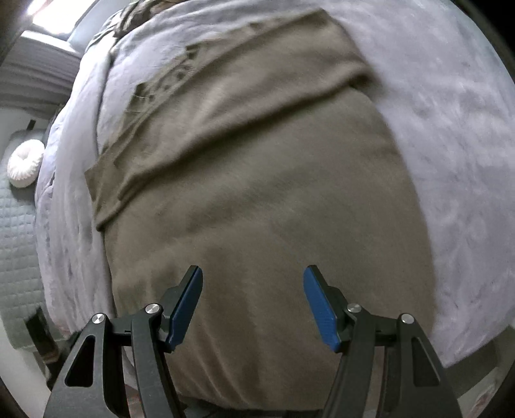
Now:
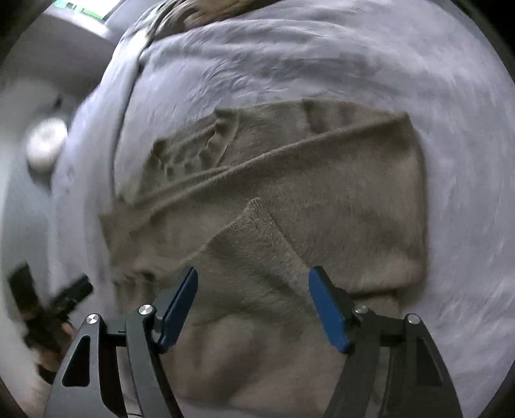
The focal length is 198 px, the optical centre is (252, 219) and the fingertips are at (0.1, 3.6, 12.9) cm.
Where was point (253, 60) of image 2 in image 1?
[211, 15]
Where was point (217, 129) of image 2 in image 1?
[188, 56]
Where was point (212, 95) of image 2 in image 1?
[182, 44]
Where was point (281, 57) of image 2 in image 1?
[232, 8]
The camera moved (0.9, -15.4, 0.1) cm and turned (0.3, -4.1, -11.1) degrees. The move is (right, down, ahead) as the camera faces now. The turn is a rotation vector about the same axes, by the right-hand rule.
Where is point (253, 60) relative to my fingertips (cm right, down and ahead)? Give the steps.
In image 1: (211, 15)
Lens distortion: too large to triangulate
Depth by eye ≈ 20.3 cm
Right of the camera ≈ 0.1 cm
Down from the camera ≈ -21.7 cm
From the fingertips = (right, down, depth) - fingertips = (0.1, -21.7, 20.3) - (0.1, 3.6, 12.9) = (0.0, -25.3, 7.4) cm
Between the fingers? no
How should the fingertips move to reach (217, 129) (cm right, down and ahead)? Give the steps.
In image 1: (188, 56)
Lens distortion: too large to triangulate
Depth by eye ≈ 22.1 cm
Right of the camera ≈ -4.3 cm
Down from the camera ≈ -11.1 cm
From the fingertips = (right, down, depth) - fingertips = (-4.3, -11.1, 22.1) - (0.1, 3.6, 12.9) = (-4.4, -14.7, 9.2) cm
Between the fingers? no
